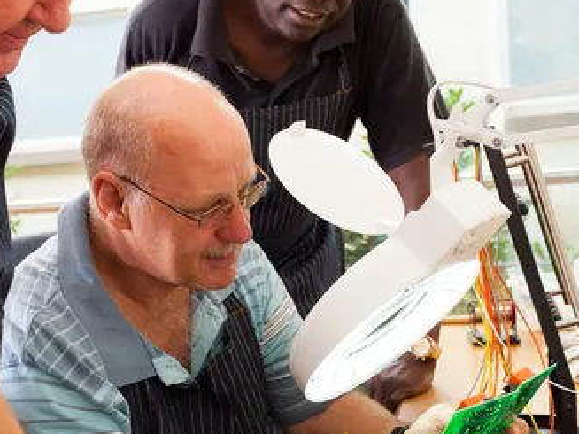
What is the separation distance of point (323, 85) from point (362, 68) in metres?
0.10

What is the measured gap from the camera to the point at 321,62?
207 centimetres

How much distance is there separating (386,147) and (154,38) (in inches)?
20.6

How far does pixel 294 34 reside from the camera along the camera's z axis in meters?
1.96

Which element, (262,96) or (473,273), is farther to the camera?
(262,96)

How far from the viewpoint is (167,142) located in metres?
1.43

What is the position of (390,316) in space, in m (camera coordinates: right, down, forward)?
(0.10, 0.10, 1.07)

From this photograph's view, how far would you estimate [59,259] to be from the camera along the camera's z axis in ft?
4.76

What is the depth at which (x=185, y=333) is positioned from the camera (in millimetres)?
1527

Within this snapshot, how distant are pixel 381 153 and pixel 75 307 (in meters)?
0.96

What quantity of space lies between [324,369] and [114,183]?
0.54 meters

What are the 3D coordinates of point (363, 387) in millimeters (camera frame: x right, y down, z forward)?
(136, 313, 1941)

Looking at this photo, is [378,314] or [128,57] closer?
[378,314]

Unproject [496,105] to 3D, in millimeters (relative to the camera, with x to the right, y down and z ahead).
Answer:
(235, -127, 1219)

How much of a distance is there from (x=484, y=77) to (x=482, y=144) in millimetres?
2557

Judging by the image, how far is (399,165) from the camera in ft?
7.10

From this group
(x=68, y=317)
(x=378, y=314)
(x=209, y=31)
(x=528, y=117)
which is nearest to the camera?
(x=378, y=314)

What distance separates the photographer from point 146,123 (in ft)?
4.69

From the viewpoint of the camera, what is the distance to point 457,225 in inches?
36.3

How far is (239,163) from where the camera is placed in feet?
4.84

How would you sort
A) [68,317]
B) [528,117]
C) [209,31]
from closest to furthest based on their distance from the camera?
[68,317] → [209,31] → [528,117]

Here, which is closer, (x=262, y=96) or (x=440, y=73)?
(x=262, y=96)

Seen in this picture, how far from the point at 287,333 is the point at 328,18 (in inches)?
25.3
